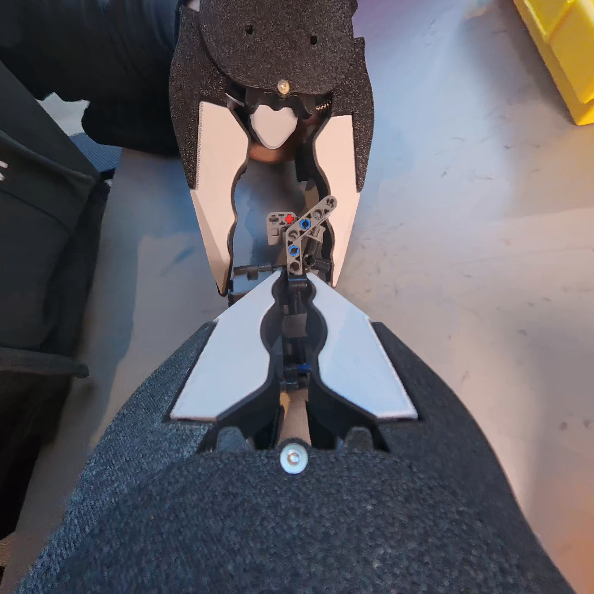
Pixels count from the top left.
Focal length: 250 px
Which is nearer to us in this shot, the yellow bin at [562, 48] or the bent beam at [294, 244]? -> the bent beam
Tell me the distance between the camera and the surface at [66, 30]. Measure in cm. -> 19.9 centimeters
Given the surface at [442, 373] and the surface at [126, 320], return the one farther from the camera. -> the surface at [126, 320]
